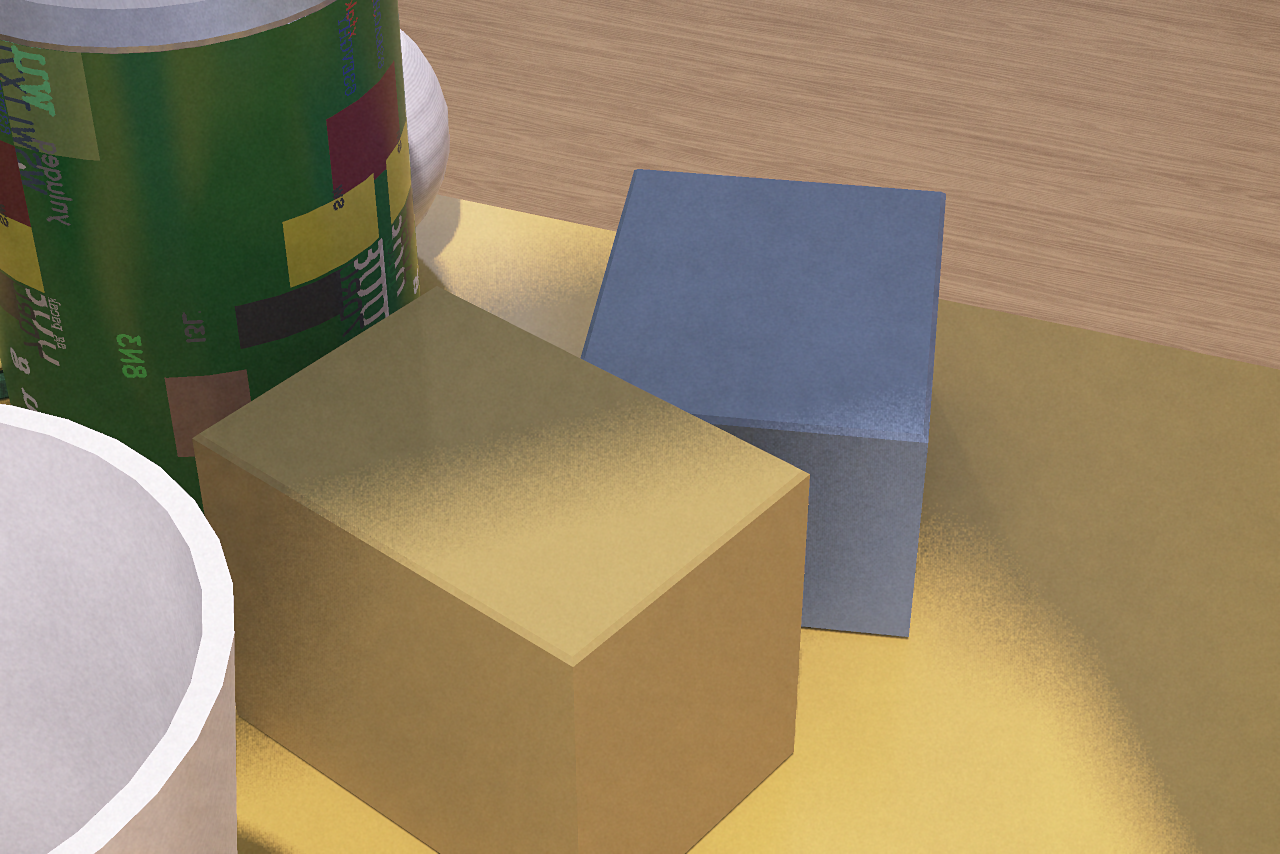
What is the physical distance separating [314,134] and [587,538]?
0.082 meters

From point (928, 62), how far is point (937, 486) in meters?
1.800

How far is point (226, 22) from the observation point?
1.052 feet

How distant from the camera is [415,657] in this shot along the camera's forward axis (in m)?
0.311

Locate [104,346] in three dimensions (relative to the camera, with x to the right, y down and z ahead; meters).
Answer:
(-0.086, -0.013, 0.352)

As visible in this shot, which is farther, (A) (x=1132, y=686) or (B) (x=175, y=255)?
(A) (x=1132, y=686)

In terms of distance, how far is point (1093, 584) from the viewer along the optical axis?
15.11 inches

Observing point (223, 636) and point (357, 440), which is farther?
point (357, 440)

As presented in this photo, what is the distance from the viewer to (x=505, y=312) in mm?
449

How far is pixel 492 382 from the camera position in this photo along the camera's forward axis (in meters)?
0.332

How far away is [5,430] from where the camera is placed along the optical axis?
9.24 inches

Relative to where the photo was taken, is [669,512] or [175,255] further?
[175,255]

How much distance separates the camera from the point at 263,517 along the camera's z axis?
0.320 metres

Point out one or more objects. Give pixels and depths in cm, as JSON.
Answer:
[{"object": "box", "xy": [508, 589], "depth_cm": 29.6}]

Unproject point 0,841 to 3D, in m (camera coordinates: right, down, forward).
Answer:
(-0.078, 0.050, 0.267)

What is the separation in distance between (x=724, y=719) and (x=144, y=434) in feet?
0.356

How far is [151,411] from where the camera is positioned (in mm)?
358

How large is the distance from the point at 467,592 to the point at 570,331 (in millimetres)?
154
